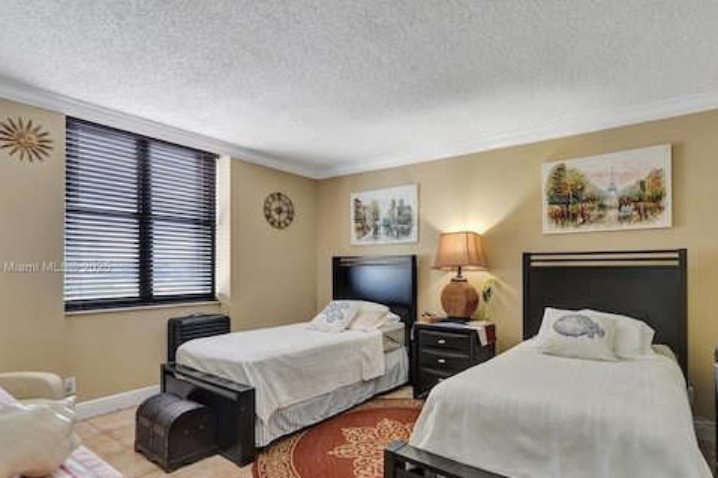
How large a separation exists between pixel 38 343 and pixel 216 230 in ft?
6.04

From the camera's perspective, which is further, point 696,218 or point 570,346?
point 696,218

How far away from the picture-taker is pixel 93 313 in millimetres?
3620

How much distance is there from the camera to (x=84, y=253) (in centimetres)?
368

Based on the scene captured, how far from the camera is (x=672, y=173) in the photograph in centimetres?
298

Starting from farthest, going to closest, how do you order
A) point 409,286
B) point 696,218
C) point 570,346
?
point 409,286 → point 696,218 → point 570,346

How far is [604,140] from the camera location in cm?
331

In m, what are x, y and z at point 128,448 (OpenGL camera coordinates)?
(-1.59, -1.47, -2.90)

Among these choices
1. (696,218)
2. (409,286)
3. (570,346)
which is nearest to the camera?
(570,346)

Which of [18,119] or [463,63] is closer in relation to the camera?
[463,63]

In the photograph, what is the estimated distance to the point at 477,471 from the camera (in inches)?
61.5

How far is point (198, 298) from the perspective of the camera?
14.4ft

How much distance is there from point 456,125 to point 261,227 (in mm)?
2455

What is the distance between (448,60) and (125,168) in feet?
9.96

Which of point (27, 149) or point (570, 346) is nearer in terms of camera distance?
point (570, 346)

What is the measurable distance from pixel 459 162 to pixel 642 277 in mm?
2038

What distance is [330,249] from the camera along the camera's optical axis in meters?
5.30

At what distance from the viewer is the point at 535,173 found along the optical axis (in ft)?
12.0

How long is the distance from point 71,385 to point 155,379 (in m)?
0.67

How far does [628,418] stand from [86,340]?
3.92 meters

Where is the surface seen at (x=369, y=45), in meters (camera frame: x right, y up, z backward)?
(0.08, 1.13, -2.49)

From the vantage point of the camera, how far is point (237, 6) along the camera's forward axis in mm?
2212

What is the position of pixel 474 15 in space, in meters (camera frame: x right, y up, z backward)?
(0.61, 1.15, -2.15)
